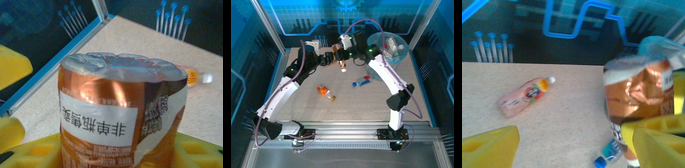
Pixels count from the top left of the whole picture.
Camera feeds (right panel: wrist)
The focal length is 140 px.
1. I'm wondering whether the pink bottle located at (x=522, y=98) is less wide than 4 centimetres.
No.
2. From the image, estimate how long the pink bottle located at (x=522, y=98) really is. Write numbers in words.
Twenty centimetres.
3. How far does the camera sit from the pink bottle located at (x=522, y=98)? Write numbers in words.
Forty-two centimetres.
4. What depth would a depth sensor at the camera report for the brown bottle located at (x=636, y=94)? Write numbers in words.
Eleven centimetres.
